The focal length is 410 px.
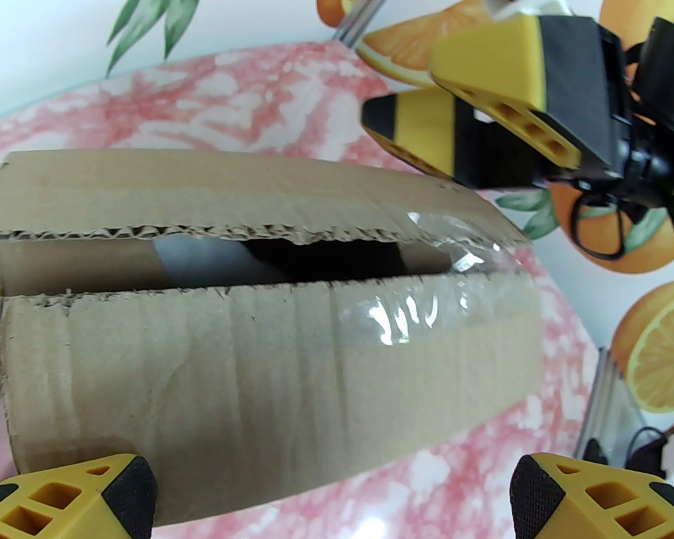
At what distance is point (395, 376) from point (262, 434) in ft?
0.16

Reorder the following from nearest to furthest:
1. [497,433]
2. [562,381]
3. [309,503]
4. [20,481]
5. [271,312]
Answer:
[20,481] < [271,312] < [309,503] < [497,433] < [562,381]

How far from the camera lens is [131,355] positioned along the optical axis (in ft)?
0.29

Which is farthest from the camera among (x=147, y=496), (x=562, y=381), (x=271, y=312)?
(x=562, y=381)

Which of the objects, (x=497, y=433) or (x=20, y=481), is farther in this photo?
(x=497, y=433)

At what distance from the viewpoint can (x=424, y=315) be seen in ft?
0.47

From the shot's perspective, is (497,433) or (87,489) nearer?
(87,489)

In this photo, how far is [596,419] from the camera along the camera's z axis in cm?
50.7

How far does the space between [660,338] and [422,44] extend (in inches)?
25.79

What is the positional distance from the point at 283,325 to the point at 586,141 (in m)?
0.11

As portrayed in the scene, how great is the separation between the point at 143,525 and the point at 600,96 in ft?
0.62

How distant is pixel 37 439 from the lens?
0.07 meters

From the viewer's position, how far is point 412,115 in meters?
0.21

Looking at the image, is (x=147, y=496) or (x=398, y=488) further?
(x=398, y=488)

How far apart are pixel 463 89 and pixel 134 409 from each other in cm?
13.4

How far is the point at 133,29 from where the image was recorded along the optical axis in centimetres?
34.6

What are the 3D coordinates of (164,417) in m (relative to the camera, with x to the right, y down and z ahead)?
(-0.044, 0.037, 0.093)

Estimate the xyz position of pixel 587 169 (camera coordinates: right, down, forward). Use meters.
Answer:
(0.093, -0.038, 0.129)

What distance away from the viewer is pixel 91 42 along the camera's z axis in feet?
1.03

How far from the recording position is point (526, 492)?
3.23 inches

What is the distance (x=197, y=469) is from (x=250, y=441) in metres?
0.02

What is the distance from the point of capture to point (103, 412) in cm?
8.4

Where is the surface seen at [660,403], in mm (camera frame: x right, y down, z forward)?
(639, 256, 578)
